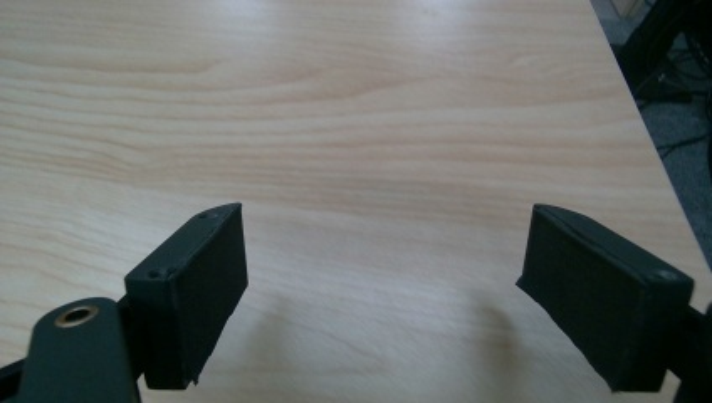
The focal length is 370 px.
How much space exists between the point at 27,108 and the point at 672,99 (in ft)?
5.145

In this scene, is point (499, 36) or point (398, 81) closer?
point (398, 81)

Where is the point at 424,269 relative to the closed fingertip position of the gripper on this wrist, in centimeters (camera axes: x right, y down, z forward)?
(1.5, 1.4, 1.1)

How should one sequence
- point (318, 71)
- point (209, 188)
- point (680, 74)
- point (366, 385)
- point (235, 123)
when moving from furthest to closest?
point (680, 74)
point (318, 71)
point (235, 123)
point (209, 188)
point (366, 385)

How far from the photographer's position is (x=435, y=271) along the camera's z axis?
124 mm

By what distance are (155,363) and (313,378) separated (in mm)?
50

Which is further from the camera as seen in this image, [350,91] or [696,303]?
[350,91]

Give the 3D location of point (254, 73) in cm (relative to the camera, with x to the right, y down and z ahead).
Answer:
(-5.1, -6.6, 18.4)

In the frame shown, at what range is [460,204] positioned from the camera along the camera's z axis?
138mm

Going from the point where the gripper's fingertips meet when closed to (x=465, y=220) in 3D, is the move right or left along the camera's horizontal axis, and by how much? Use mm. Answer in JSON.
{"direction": "right", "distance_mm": 32}

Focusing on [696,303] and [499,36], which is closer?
[696,303]

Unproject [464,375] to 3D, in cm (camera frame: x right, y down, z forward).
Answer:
(3.2, 5.0, 10.5)

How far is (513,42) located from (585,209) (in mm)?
107

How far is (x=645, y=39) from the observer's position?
1.149 metres

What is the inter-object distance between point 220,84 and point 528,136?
146mm

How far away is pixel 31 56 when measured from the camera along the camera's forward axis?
7.56 inches

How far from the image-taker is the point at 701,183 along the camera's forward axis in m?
0.972

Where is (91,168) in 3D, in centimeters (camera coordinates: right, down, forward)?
(-10.8, -1.4, 14.9)

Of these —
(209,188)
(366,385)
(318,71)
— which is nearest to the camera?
(366,385)

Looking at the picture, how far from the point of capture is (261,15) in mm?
215

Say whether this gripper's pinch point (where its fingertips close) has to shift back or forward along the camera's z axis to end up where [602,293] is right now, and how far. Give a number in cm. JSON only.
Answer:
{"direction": "back", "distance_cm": 4.1}

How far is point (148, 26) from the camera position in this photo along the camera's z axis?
21.0cm

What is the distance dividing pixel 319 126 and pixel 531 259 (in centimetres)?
10.4

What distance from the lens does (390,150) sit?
0.505 feet

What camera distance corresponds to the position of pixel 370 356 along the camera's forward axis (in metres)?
0.108

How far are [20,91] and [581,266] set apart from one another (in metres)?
0.242

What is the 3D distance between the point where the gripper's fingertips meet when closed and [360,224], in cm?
2.3
